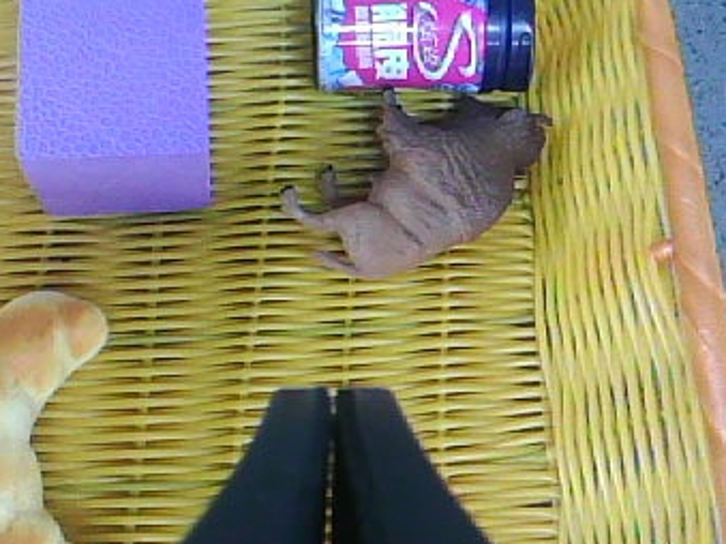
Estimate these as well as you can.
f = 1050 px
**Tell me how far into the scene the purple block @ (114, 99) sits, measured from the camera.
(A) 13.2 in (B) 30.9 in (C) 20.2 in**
(A) 13.2 in

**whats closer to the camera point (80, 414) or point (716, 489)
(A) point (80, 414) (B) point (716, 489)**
(B) point (716, 489)

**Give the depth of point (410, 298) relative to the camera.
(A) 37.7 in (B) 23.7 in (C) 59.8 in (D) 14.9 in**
(D) 14.9 in

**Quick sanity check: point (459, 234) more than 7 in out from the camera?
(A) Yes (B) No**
(A) Yes

